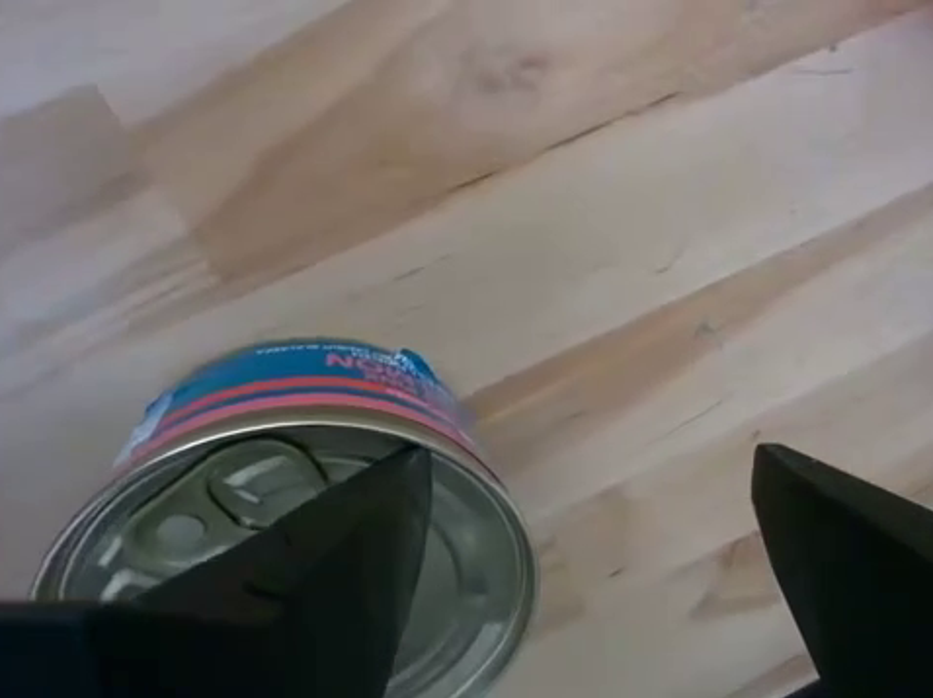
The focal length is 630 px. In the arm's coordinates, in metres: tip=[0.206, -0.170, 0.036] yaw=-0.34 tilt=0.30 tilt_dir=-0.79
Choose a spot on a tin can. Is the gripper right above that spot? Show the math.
Tin can: at (311, 394)
Where the gripper would land: (526, 345)
Offset right in the image ≈ -0.046 m
Offset up in the image ≈ 0.011 m, after correcting for the viewing angle (in raw pixels, the point is below the landing spot)
Image right, in the arm's axes = (cos(yaw), sin(yaw)) = (cos(-0.34), sin(-0.34)) = (0.943, -0.333)
Image up, in the arm's axes = (-sin(yaw), cos(yaw)) = (0.333, 0.943)
Move = offset right * image right + offset up * image up = -0.046 * (0.943, -0.333) + 0.011 * (0.333, 0.943) = (-0.040, 0.026) m
Target = tip + move = (0.206, -0.170) + (-0.040, 0.026) = (0.166, -0.144) m
Length of the move = sqrt((-0.040)^2 + 0.026^2) = 0.048 m
Lined up (within 0.02 m)? 0.048 >= 0.02, so no
